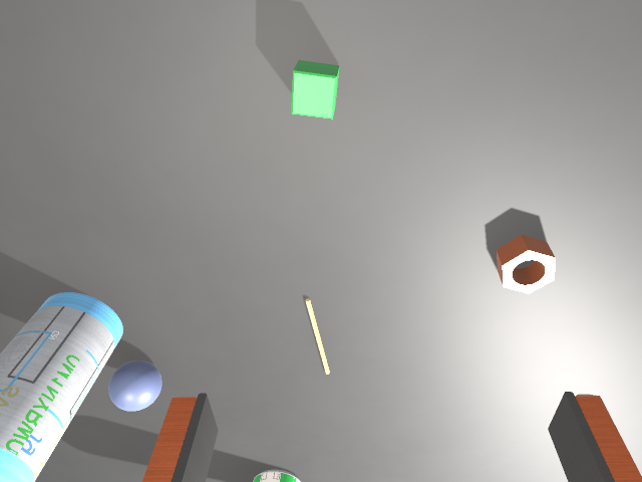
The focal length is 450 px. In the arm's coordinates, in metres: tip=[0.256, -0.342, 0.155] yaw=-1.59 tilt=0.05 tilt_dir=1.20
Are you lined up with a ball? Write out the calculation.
Ball: at (134, 386)
Spot straight below the gripper: (378, 159)
Error right in the image ≈ -0.185 m
Error up in the image ≈ -0.181 m
Image right, in the arm's axes = (cos(yaw), sin(yaw)) = (cos(-1.59), sin(-1.59)) = (-0.019, -1.000)
Image up, in the arm's axes = (-sin(yaw), cos(yaw)) = (1.000, -0.019)
Move = error right * image right + error up * image up = -0.185 * (-0.019, -1.000) + (-0.181) * (1.000, -0.019) = (-0.177, 0.188) m
New position = tip + move = (0.256, -0.342) + (-0.177, 0.188) = (0.079, -0.154) m
Distance to move = sqrt((-0.177)^2 + 0.188^2) = 0.258 m
Lined up (within 0.02 m)? 0.258 >= 0.02, so no
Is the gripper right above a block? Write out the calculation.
Block: at (314, 88)
Spot straight below the gripper: (378, 159)
Error right in the image ≈ -0.033 m
Error up in the image ≈ 0.047 m
Image right, in the arm's axes = (cos(yaw), sin(yaw)) = (cos(-1.59), sin(-1.59)) = (-0.019, -1.000)
Image up, in the arm's axes = (-sin(yaw), cos(yaw)) = (1.000, -0.019)
Move = error right * image right + error up * image up = -0.033 * (-0.019, -1.000) + 0.047 * (1.000, -0.019) = (0.048, 0.032) m
New position = tip + move = (0.256, -0.342) + (0.048, 0.032) = (0.304, -0.310) m
Distance to move = sqrt(0.048^2 + 0.032^2) = 0.058 m
Lined up (within 0.02 m)? 0.058 >= 0.02, so no
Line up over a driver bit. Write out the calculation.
Driver bit: at (317, 335)
Spot straight below the gripper: (378, 159)
Error right in the image ≈ -0.042 m
Error up in the image ≈ -0.148 m
Image right, in the arm's axes = (cos(yaw), sin(yaw)) = (cos(-1.59), sin(-1.59)) = (-0.019, -1.000)
Image up, in the arm's axes = (-sin(yaw), cos(yaw)) = (1.000, -0.019)
Move = error right * image right + error up * image up = -0.042 * (-0.019, -1.000) + (-0.148) * (1.000, -0.019) = (-0.147, 0.045) m
New position = tip + move = (0.256, -0.342) + (-0.147, 0.045) = (0.109, -0.297) m
Distance to move = sqrt((-0.147)^2 + 0.045^2) = 0.154 m
Already lined up (within 0.02 m)? 0.154 >= 0.02, so no
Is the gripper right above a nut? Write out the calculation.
Nut: at (529, 273)
Spot straight below the gripper: (378, 159)
Error right in the image ≈ 0.102 m
Error up in the image ≈ -0.077 m
Image right, in the arm's axes = (cos(yaw), sin(yaw)) = (cos(-1.59), sin(-1.59)) = (-0.019, -1.000)
Image up, in the arm's axes = (-sin(yaw), cos(yaw)) = (1.000, -0.019)
Move = error right * image right + error up * image up = 0.102 * (-0.019, -1.000) + (-0.077) * (1.000, -0.019) = (-0.079, -0.101) m
New position = tip + move = (0.256, -0.342) + (-0.079, -0.101) = (0.177, -0.443) m
Distance to move = sqrt((-0.079)^2 + (-0.101)^2) = 0.128 m
Lined up (within 0.02 m)? 0.128 >= 0.02, so no
